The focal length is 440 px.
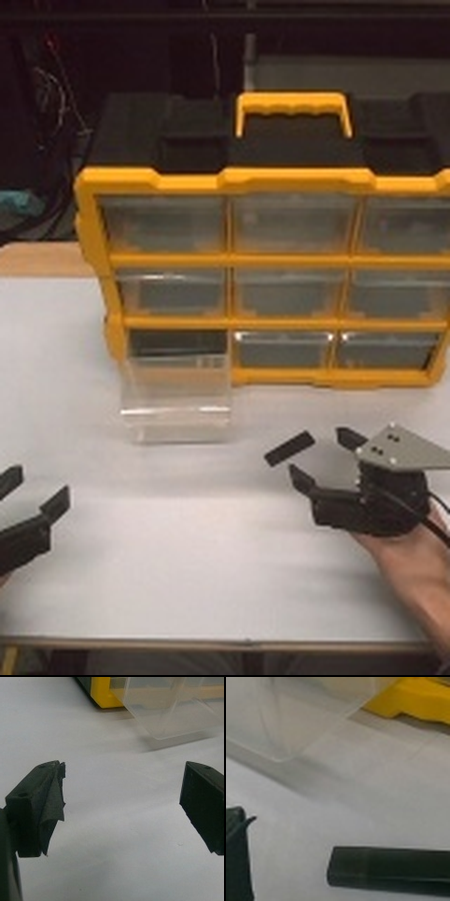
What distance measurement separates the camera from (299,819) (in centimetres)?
20.1

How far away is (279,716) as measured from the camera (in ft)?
0.591

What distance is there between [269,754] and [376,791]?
0.174ft

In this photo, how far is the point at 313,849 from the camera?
185 mm

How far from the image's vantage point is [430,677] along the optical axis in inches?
9.45

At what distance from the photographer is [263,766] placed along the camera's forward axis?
0.234 meters

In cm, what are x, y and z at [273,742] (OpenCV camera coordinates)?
(-2.7, -1.9, 19.0)

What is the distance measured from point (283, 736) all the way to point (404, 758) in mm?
71

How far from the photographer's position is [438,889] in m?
0.157

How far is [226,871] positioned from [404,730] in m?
0.181

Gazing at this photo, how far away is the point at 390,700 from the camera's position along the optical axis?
0.818 feet

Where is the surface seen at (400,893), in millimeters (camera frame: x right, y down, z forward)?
(24, 40, 164)

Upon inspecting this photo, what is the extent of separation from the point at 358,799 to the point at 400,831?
1.14 inches

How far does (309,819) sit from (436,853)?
6.3 centimetres

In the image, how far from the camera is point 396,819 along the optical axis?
0.195 meters

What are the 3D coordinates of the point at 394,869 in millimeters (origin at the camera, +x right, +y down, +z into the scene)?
(21, 30, 162)

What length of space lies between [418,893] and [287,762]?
0.106 metres

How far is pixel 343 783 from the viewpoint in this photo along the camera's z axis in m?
0.218
